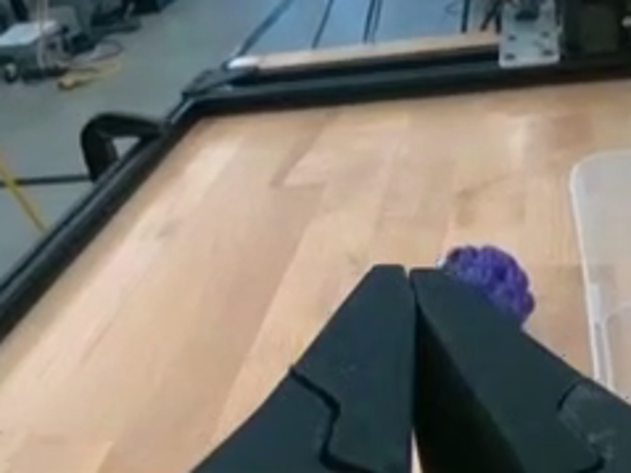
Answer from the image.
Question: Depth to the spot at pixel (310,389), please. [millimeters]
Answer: Somewhere near 74 millimeters.

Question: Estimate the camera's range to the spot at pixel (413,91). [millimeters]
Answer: That's 713 millimeters.

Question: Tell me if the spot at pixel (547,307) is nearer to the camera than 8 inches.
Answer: Nope.

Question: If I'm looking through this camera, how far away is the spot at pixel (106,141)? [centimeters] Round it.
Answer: It's about 72 centimeters away.

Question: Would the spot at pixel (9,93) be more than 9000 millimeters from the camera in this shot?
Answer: Nope.

